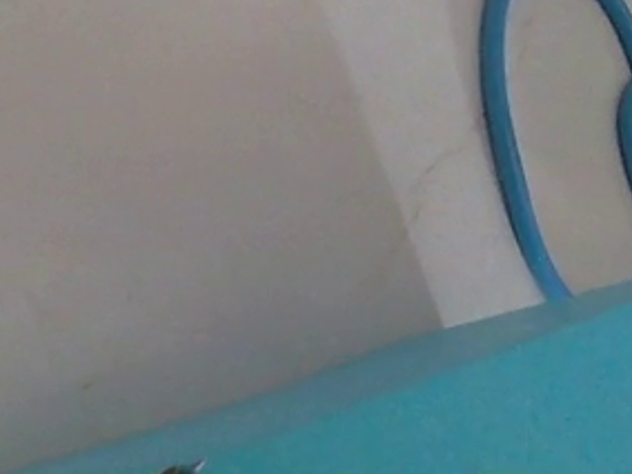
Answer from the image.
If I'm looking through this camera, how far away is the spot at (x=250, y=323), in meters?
0.266
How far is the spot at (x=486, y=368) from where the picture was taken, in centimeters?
12.7
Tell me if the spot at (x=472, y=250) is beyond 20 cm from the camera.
yes
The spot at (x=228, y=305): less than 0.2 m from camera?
no
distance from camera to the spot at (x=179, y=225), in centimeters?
25.6
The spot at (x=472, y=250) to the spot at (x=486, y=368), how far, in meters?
0.217
